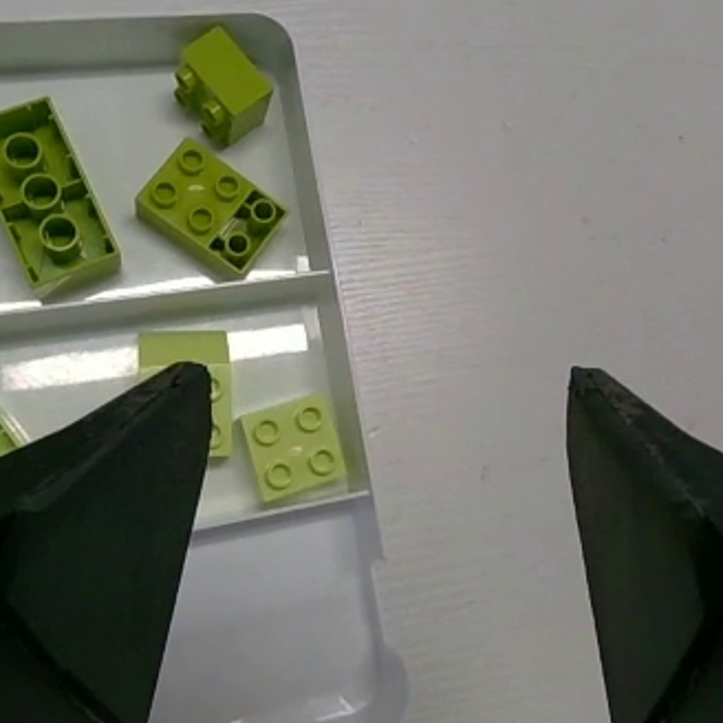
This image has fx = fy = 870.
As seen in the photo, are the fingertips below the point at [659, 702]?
No.
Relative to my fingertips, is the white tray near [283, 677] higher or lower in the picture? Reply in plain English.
In the picture, the white tray near [283, 677] appears lower than the fingertips.
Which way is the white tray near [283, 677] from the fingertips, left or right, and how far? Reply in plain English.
0.042 m left or so.
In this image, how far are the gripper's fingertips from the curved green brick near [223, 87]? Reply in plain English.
Distance is 0.204 m.
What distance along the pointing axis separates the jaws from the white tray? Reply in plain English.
0.006 m in the pointing direction.
